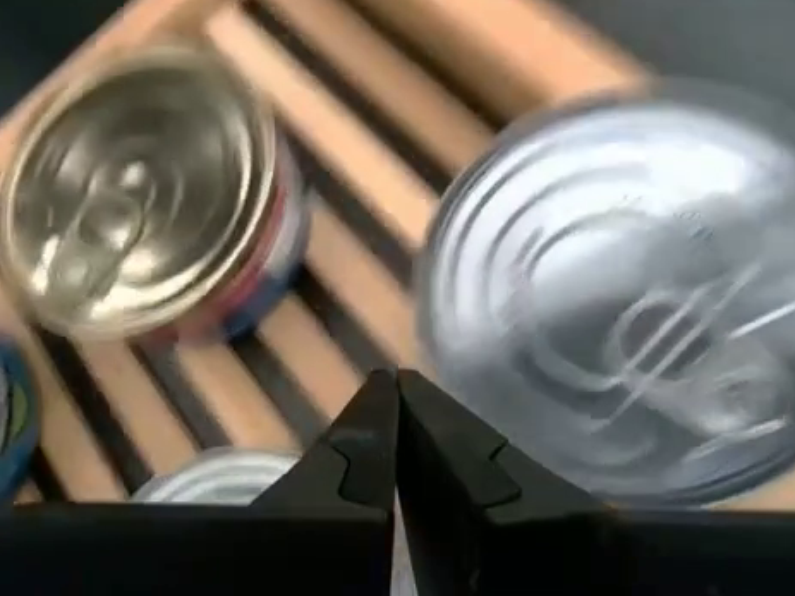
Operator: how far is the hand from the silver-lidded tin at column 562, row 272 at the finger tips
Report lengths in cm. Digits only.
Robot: 4.7
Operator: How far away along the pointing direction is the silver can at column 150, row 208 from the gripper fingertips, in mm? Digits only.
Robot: 54
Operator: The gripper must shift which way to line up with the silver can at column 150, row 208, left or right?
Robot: left
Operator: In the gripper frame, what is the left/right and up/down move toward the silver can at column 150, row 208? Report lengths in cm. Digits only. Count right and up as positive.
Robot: (-6.5, 2.5)
